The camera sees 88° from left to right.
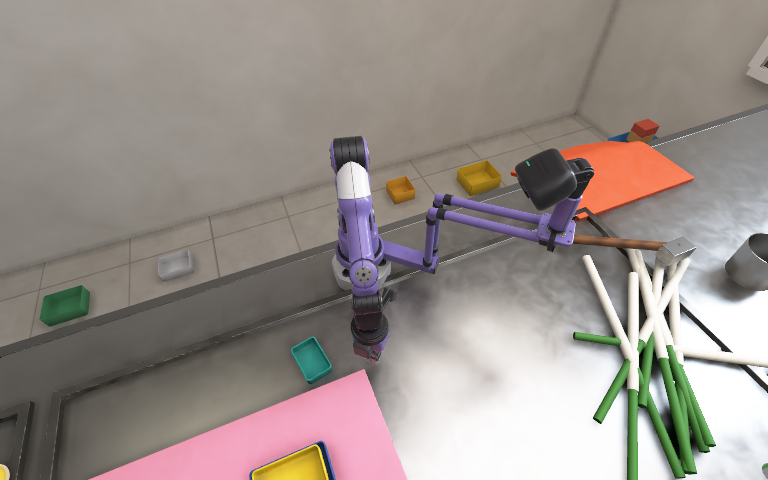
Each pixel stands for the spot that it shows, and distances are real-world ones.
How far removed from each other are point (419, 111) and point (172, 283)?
1.741m

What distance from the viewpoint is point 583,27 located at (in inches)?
100.05

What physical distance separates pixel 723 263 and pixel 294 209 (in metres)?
2.043

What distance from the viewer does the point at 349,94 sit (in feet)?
7.359

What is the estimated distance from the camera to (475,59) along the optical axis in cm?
240.0

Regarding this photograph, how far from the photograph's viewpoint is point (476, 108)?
105.20 inches

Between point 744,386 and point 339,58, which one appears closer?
point 744,386

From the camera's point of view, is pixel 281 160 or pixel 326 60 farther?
pixel 281 160

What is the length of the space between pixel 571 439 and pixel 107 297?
2.225m

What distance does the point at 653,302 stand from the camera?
93.7cm

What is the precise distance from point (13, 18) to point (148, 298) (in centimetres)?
127.8

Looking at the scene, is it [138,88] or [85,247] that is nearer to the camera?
[138,88]

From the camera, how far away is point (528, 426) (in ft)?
2.608

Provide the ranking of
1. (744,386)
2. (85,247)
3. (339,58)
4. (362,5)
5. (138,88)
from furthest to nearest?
1. (85,247)
2. (339,58)
3. (362,5)
4. (138,88)
5. (744,386)

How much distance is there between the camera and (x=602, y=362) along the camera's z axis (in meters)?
0.877

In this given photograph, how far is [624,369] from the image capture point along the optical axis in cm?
84.4

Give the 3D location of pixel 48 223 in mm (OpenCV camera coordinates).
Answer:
(-1757, -86, 2099)

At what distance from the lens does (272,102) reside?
2.105 m

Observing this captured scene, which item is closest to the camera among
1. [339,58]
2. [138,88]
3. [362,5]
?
[138,88]

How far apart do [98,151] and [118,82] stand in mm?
381

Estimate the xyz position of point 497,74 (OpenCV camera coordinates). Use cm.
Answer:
(72.0, -104.9, 254.1)

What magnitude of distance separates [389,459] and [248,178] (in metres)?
1.977

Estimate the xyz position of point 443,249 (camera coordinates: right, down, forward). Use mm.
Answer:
(163, 26, 1098)
